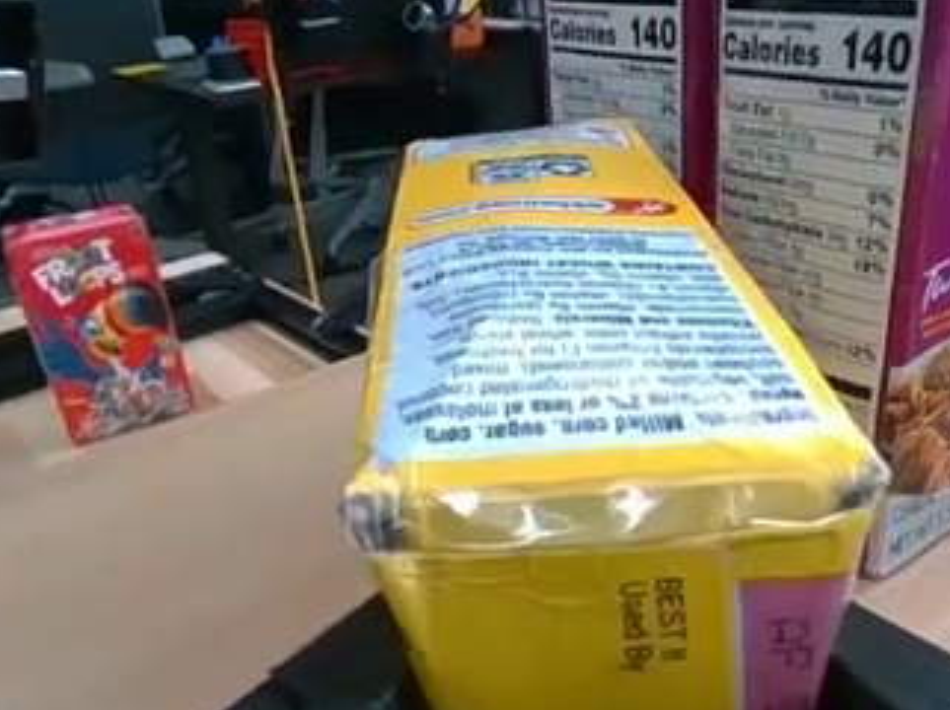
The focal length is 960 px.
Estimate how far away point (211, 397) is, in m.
0.58
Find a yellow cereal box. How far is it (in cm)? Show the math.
Pixel: (602, 516)
Edge pixels: (340, 504), (851, 588)
Size in pixels = √((851 − 340)² + (588 − 504)²) = 518 px
True size ≈ 3.9 cm
Distance = focal length × true size / size in pixels = 960 × 3.9 / 518 = 7.2 cm
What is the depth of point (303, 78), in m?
2.29
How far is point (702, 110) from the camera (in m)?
0.17
